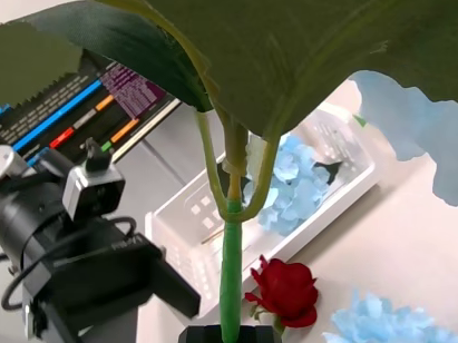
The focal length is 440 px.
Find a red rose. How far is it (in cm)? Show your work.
Location: (293, 294)
Opposite edges: (278, 318), (288, 264)
Span in the image = sqrt((288 - 278)^2 + (318 - 264)^2) = 55 px
Real span: about 6.3 cm
Distance = focal length * real span / span in the image = 440 * 6.3 / 55 = 50.4 cm
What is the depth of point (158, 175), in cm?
235.3
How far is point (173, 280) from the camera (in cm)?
38.2
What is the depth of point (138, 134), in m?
1.980
